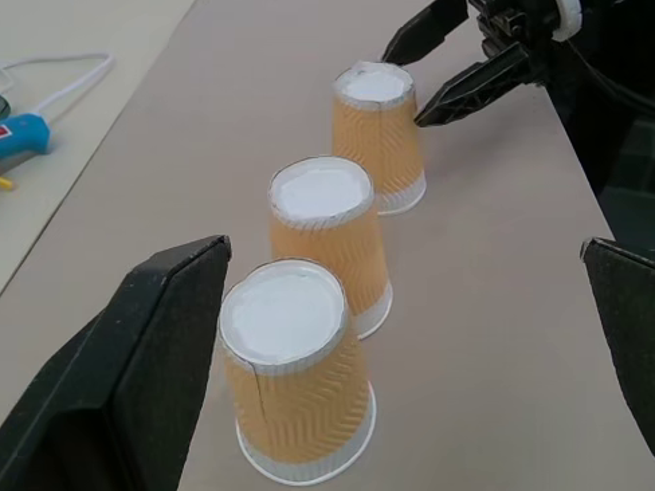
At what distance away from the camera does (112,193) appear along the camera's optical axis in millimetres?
408

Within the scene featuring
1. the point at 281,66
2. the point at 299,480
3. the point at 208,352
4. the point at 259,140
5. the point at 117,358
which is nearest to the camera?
the point at 117,358

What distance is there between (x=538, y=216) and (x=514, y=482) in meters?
0.180

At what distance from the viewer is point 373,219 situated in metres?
0.260

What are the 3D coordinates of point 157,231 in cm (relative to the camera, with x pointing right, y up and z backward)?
(-11.7, 1.0, -37.5)

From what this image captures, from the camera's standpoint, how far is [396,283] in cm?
32.2

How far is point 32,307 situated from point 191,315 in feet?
0.981

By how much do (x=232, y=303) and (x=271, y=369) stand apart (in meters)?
0.033

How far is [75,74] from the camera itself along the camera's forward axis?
1.809 ft

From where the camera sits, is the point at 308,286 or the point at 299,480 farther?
the point at 299,480

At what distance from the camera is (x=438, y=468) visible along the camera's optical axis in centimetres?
24.3

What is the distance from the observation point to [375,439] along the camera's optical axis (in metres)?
0.256

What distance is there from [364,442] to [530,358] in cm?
9.8

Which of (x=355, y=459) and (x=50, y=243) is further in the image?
(x=50, y=243)

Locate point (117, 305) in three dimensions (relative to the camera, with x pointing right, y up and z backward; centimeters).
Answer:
(-2.8, -0.8, -7.3)

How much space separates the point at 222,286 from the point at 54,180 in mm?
383

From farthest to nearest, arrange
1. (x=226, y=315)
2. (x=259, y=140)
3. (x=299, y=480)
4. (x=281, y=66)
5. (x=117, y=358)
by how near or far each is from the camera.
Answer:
1. (x=281, y=66)
2. (x=259, y=140)
3. (x=299, y=480)
4. (x=226, y=315)
5. (x=117, y=358)

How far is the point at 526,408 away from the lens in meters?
0.258

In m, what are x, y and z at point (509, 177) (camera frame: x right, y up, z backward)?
(0.133, 0.050, -0.380)

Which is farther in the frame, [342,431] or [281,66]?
[281,66]

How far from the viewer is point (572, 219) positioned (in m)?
0.345

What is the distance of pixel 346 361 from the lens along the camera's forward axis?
0.687ft

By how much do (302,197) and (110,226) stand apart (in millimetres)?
190
